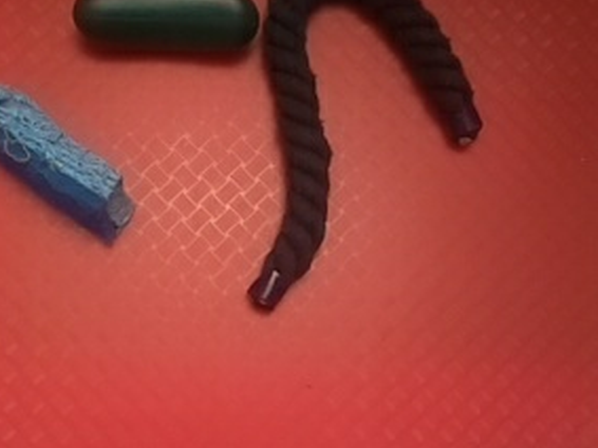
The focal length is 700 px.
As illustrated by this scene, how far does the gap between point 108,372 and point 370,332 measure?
0.349 feet

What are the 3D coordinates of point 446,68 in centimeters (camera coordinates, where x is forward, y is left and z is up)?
(30.4, -5.9, 6.2)

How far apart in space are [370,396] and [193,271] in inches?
3.42

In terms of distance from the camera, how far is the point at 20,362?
0.262 m

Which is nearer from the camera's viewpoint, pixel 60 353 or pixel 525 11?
pixel 60 353

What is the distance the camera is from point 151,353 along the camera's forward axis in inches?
10.66

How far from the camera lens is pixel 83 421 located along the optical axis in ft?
0.856

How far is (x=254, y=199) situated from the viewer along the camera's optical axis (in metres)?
0.290

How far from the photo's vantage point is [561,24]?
12.85 inches

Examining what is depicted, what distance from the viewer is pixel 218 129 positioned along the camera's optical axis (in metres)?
0.294

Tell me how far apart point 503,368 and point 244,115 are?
148 mm

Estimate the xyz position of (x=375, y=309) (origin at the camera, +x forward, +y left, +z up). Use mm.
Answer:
(288, -31, -34)

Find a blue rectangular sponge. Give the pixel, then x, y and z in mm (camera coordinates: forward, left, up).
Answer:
(43, 159), at (256, 95, 25)

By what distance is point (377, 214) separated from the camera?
0.296m

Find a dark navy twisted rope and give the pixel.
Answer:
(294, 85)

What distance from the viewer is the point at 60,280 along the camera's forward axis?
27.2 centimetres

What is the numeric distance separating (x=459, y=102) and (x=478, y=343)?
0.318 ft
